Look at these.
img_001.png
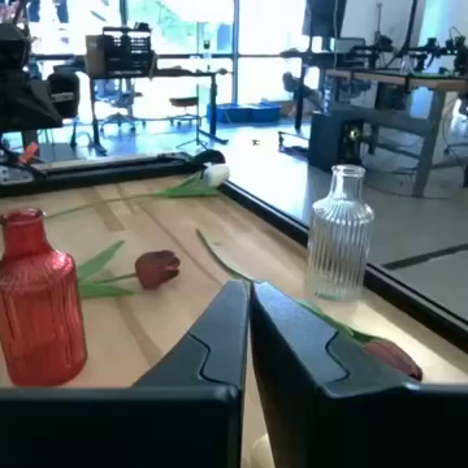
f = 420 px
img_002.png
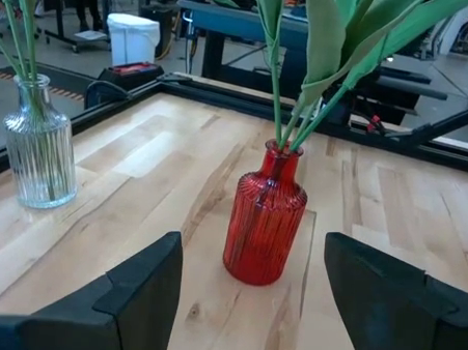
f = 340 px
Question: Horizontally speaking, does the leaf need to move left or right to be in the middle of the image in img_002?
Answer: left

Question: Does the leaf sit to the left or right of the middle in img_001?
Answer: left

